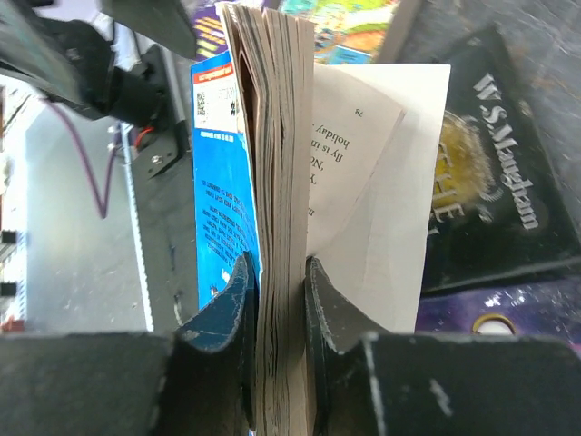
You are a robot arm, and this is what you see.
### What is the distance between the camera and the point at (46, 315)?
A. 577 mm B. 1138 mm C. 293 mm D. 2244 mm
A

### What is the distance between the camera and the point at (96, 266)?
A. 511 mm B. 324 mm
A

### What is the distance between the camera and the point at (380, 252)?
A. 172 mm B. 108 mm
A

